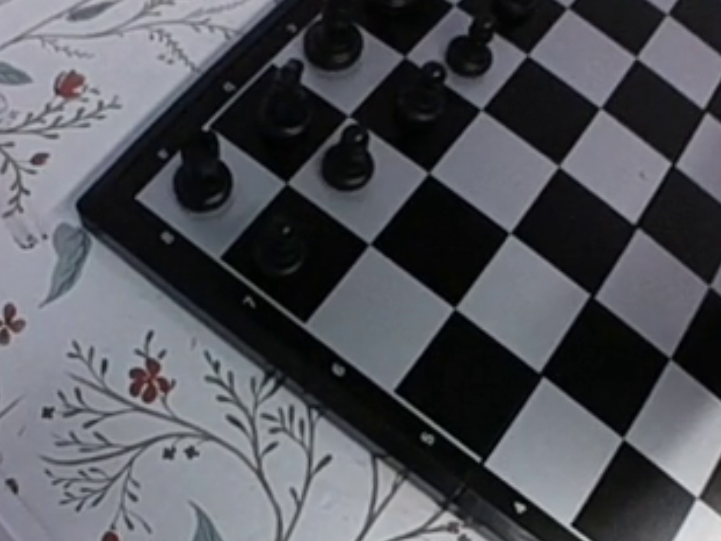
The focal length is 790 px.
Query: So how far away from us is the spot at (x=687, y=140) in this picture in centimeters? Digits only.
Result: 26.7
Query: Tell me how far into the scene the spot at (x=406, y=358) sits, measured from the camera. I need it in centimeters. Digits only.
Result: 22.5
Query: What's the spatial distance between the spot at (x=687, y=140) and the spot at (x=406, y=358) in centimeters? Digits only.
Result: 13.4
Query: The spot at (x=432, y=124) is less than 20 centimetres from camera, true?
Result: No
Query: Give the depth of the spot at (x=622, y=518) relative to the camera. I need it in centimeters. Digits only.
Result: 21.6
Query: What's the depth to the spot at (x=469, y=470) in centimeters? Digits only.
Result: 21.6
